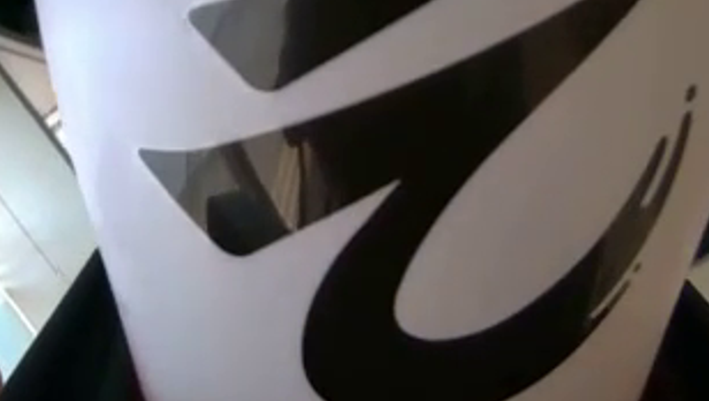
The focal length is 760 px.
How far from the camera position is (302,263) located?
0.065m

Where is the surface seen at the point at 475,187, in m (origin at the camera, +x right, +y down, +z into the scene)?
(0.010, -0.001, 0.063)

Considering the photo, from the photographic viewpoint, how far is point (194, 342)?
2.85 inches

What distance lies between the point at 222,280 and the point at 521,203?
0.027m

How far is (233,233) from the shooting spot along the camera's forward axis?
0.066 meters

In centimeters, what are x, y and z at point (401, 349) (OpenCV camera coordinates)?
(0.4, 1.4, 6.9)

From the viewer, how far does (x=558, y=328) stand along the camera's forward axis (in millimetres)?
70

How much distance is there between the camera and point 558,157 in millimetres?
64

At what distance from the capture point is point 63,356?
3.49 inches

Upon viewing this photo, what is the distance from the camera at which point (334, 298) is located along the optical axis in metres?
0.066

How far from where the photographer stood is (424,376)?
2.75 inches

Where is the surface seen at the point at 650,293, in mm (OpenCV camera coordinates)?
(28, 9, 73)

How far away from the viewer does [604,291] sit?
2.75 inches
